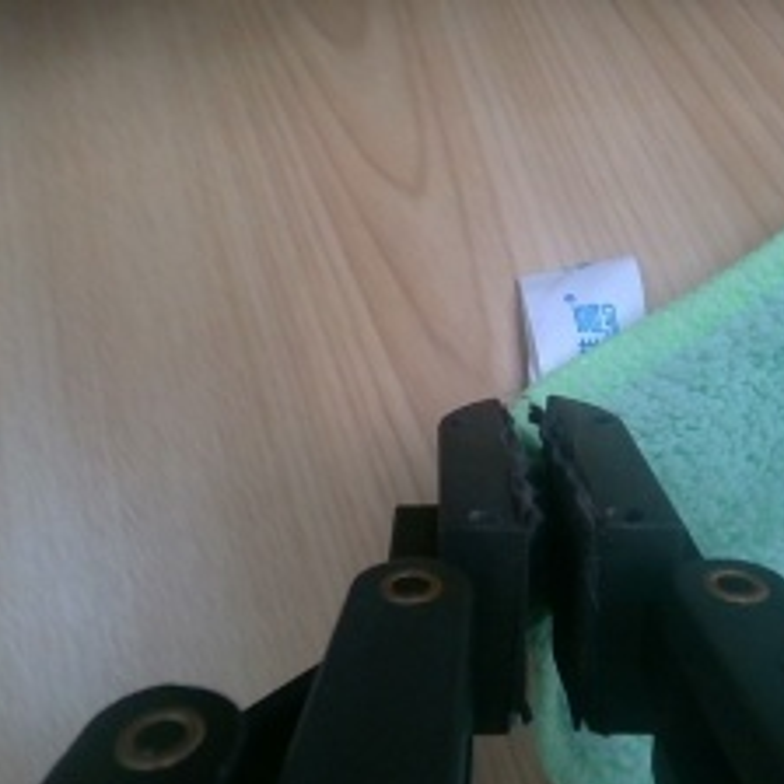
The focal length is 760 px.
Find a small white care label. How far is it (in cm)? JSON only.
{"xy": [579, 299], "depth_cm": 13.1}
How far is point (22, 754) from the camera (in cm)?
10.6
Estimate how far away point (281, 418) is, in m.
0.12
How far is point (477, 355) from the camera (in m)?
0.13
